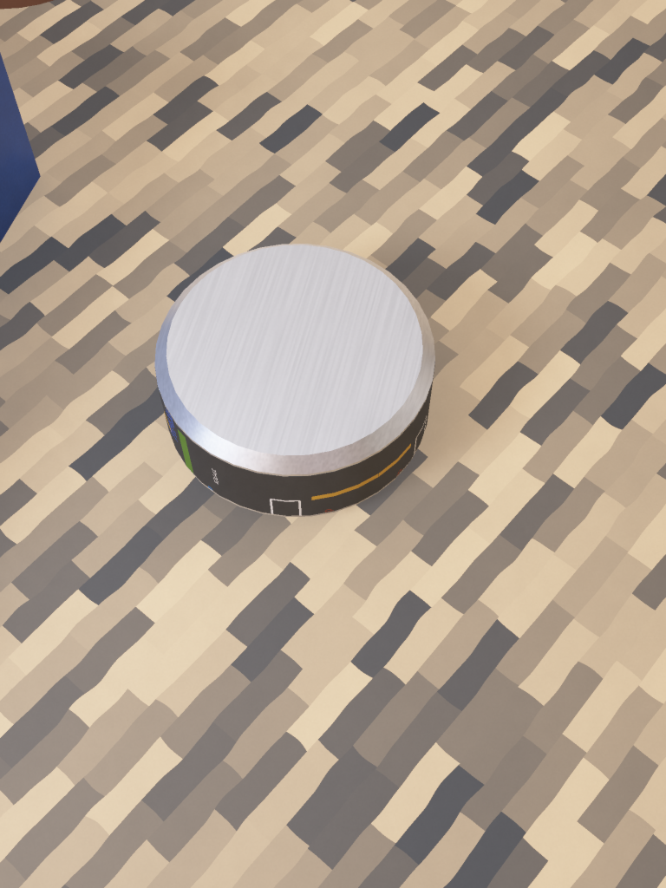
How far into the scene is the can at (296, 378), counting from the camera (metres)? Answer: 0.326 m.
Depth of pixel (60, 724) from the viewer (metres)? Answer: 0.310 m.
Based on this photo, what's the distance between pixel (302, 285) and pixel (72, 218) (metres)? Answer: 0.109 m.
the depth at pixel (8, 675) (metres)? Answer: 0.317 m.
